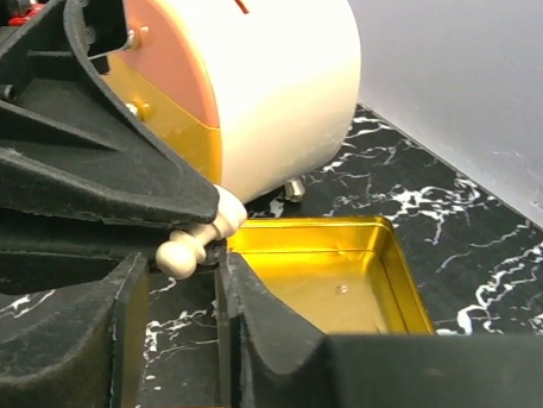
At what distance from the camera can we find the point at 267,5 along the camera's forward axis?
421 mm

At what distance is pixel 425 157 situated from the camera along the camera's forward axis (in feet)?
2.249

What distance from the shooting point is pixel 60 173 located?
5.14 inches

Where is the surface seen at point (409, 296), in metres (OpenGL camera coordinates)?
(0.119, -0.081, -0.470)

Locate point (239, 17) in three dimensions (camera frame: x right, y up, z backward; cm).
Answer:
(-2.6, 14.6, -40.2)

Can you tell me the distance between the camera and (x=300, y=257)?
53.1 centimetres

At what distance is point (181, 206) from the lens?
0.135 metres

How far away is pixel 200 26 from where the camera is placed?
0.381m

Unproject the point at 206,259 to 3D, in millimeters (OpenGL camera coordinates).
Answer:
(-19, -16, -143)

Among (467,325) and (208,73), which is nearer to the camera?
(208,73)

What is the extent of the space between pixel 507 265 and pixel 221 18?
1.259 feet

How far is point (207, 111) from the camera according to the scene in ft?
1.281

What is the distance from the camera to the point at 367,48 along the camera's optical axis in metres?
0.746

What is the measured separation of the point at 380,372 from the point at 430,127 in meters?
0.709

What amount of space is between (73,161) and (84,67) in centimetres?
4.3

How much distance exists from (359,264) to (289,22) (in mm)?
247

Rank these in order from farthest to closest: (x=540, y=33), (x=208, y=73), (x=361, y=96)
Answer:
(x=361, y=96), (x=540, y=33), (x=208, y=73)

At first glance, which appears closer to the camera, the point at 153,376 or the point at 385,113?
the point at 153,376

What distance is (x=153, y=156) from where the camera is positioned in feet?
0.485

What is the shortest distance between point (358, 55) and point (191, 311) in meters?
0.279

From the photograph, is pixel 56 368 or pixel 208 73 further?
pixel 208 73

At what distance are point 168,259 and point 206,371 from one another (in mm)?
327

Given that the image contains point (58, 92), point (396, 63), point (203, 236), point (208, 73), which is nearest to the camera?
point (203, 236)
